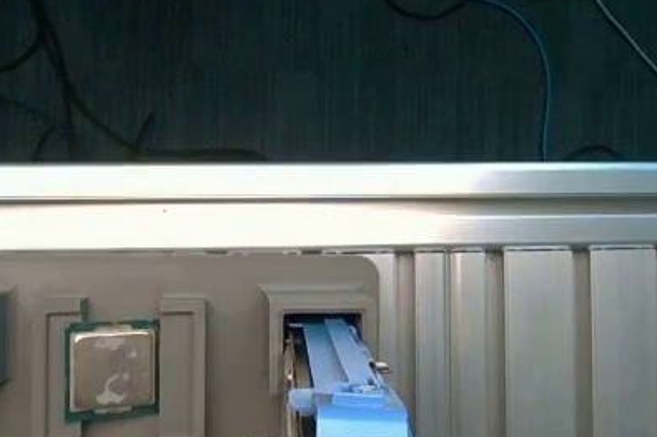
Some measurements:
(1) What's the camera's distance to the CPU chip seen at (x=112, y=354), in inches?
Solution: It's 9.7in away.
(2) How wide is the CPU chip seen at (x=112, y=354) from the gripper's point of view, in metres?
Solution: Maybe 0.033m.
